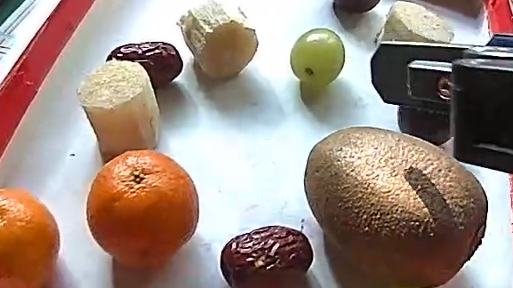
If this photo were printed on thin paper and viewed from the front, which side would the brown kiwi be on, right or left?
right
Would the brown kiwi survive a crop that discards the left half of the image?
yes
